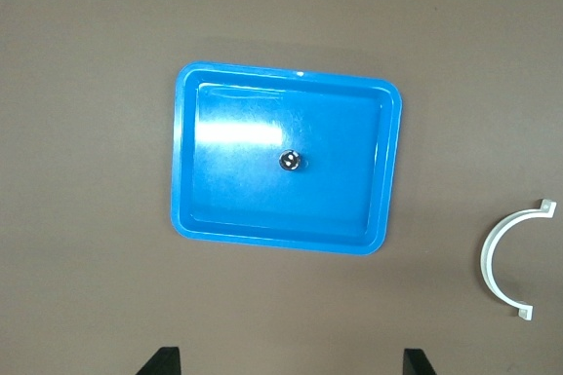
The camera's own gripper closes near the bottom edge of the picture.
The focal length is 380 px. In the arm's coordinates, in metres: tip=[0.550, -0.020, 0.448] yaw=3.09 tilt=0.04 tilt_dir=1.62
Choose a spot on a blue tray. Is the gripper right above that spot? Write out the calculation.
Blue tray: pixel (285, 152)
Where the gripper would land: (308, 231)
Gap right in the image ~ -0.028 m
Gap up in the image ~ 0.123 m
Image right, in the arm's axes = (cos(yaw), sin(yaw)) = (cos(3.09), sin(3.09)) = (-0.999, 0.052)
Image up, in the arm's axes = (-sin(yaw), cos(yaw)) = (-0.052, -0.999)
Move = gap right * image right + gap up * image up = -0.028 * (-0.999, 0.052) + 0.123 * (-0.052, -0.999) = (0.022, -0.124) m
Goal = tip + move = (0.550, -0.020) + (0.022, -0.124) = (0.572, -0.144) m
Distance to move = sqrt(0.022**2 + (-0.124)**2) = 0.126 m
Lined up (within 0.02 m)? 0.126 >= 0.02, so no
